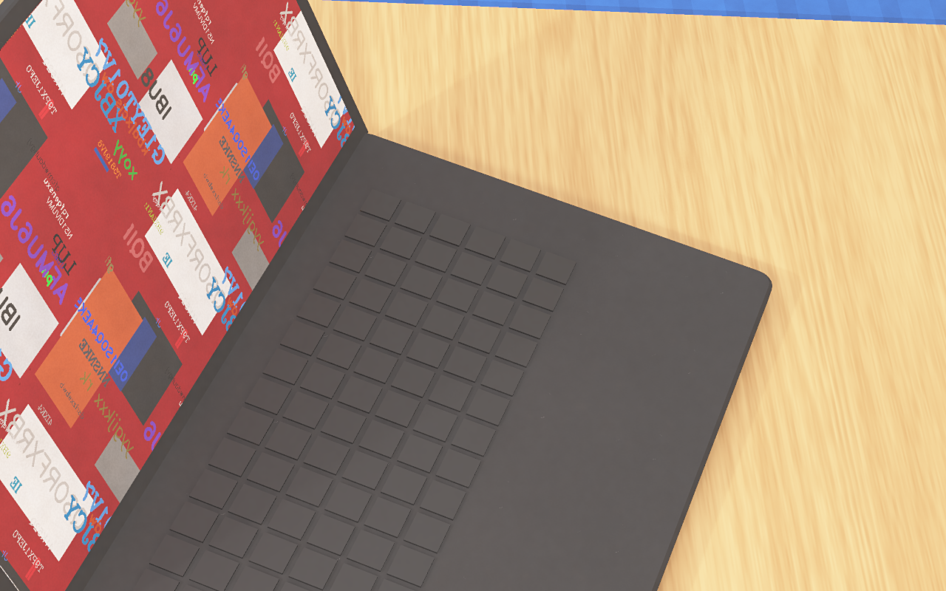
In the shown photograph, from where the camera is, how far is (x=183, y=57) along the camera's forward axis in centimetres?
87.0

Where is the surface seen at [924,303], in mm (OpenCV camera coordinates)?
(231, 4, 986)

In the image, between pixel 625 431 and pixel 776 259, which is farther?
pixel 776 259

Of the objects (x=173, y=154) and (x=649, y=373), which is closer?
(x=173, y=154)

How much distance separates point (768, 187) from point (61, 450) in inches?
16.41

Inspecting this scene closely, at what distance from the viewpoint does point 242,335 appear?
91.4cm

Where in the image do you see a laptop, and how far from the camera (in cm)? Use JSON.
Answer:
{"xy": [321, 332], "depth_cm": 91.9}

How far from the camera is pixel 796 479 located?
0.907 metres

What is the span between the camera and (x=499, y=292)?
3.106ft

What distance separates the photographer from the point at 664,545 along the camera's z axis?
0.862 meters

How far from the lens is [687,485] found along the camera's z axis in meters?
0.884

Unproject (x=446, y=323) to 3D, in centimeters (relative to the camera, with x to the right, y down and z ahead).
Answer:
(-1.3, 1.3, 93.0)

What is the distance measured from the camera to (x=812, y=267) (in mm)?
995

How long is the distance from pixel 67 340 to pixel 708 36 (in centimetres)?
45.5

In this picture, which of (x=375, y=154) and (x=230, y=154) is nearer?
(x=230, y=154)

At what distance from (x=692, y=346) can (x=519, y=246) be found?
10.1 centimetres

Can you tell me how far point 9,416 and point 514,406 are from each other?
242 millimetres

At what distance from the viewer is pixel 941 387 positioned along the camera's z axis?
952 mm
